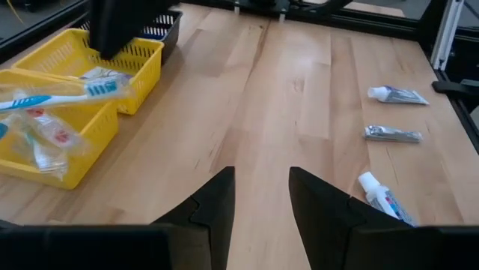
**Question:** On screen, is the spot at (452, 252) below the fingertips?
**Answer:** Yes

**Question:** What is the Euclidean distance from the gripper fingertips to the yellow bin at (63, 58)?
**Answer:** 39.2 cm

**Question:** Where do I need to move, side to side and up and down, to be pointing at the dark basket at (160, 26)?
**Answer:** Left 16.2 cm / up 9.5 cm

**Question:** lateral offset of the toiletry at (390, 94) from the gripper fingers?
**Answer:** Right 21.9 cm

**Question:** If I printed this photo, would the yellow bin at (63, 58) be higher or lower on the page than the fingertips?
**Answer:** Higher

